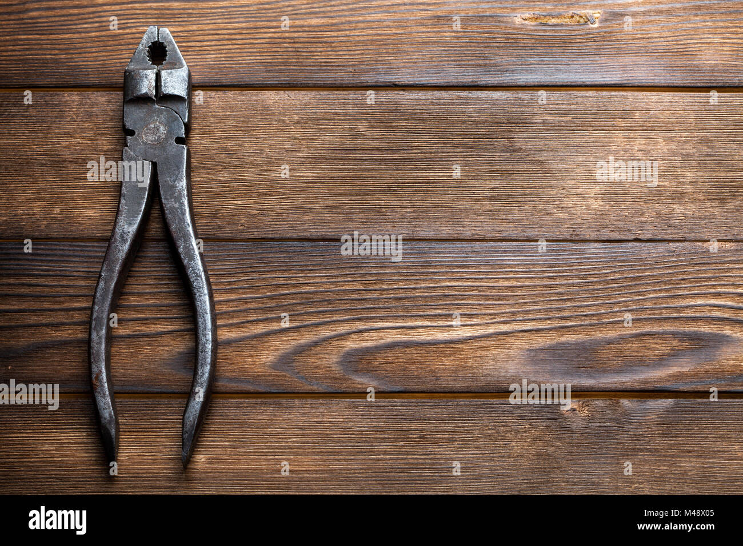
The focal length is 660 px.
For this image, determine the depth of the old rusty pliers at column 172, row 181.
30.1 cm
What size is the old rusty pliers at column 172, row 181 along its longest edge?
19.7 cm
